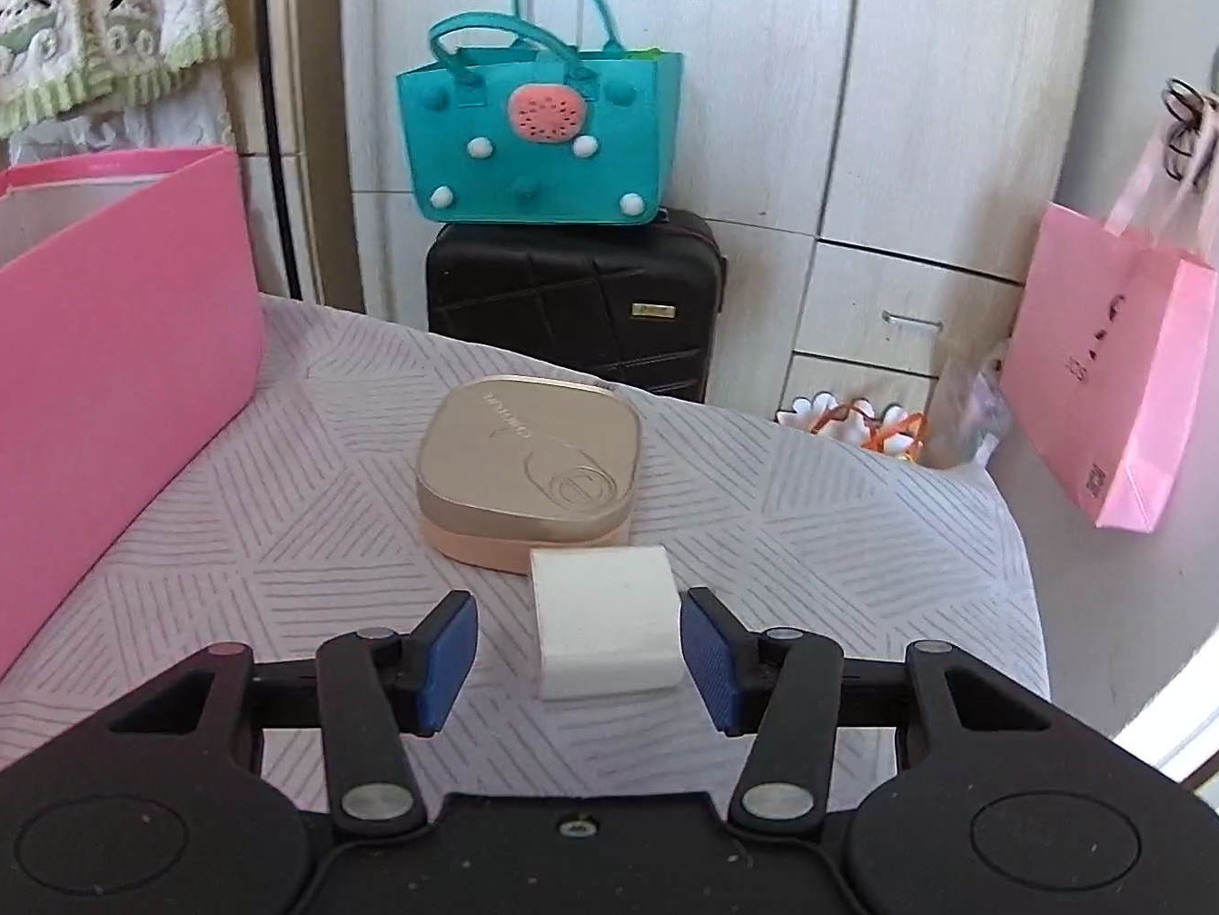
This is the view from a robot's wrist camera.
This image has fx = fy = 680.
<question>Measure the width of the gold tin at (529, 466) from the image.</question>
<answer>approx. 6.9 centimetres</answer>
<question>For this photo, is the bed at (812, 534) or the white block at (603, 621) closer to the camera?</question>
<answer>the white block</answer>
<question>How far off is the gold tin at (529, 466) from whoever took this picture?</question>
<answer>approx. 21.5 centimetres</answer>
